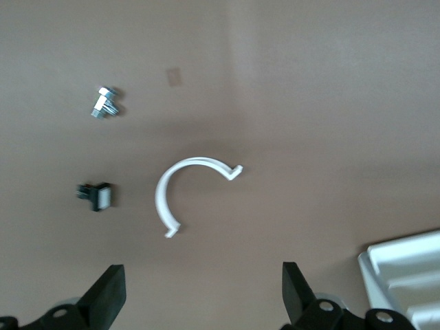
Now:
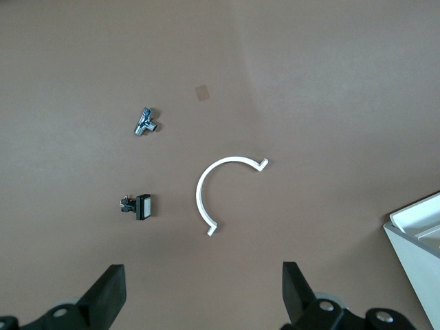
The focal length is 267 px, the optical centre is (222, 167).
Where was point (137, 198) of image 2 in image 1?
[95, 189]
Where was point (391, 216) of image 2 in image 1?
[369, 249]
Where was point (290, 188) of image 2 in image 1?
[263, 200]
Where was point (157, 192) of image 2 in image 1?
[116, 182]
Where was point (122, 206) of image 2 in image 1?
[79, 193]
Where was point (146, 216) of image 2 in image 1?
[103, 207]
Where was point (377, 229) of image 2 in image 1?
[351, 257]
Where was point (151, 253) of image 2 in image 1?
[108, 242]
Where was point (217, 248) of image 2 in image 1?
[177, 249]
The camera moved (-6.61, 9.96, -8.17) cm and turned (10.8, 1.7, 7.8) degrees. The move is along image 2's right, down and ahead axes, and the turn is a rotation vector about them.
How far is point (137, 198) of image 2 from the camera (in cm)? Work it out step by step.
In image 1: (95, 189)
Lens distortion: small
Without the rotation = (95, 189) rotated by (-10.8, -1.7, -7.8) degrees = (88, 261)
Parallax in y = 261 - 198 = 63 px
Pixels from centre = 261 - 167 = 94 px
Depth = (focal length × move down - pixels from centre × move ahead) / parallax = (267 × 9.96 - 94 × (-8.17)) / 63 = (2659.32 - (-767.98)) / 63 = 3427.3 / 63 = 54.4 cm
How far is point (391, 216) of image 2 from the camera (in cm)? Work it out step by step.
In image 1: (369, 249)
Lens distortion: small
Without the rotation = (369, 249) rotated by (-10.8, -1.7, -7.8) degrees = (383, 284)
Parallax in y = 284 - 216 = 68 px
Pixels from centre = 284 - 167 = 117 px
Depth = (focal length × move down - pixels from centre × move ahead) / parallax = (267 × 9.96 - 117 × (-8.17)) / 68 = (2659.32 - (-955.89)) / 68 = 3615.21 / 68 = 53.2 cm
